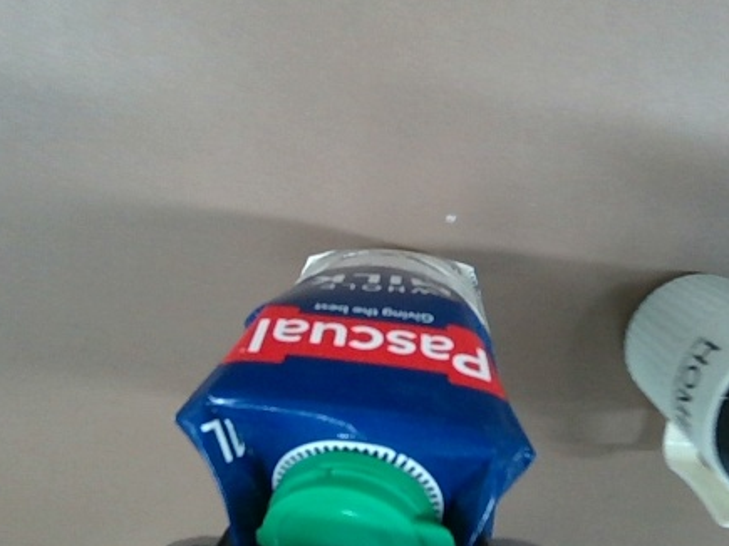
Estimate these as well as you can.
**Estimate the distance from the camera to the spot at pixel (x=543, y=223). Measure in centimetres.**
32.6

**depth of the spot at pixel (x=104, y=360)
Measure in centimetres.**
34.5

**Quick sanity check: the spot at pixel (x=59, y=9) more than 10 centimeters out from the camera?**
Yes

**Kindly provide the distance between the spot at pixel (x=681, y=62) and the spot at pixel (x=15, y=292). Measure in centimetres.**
34.9

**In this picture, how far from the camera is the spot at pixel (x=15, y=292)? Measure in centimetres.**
33.7

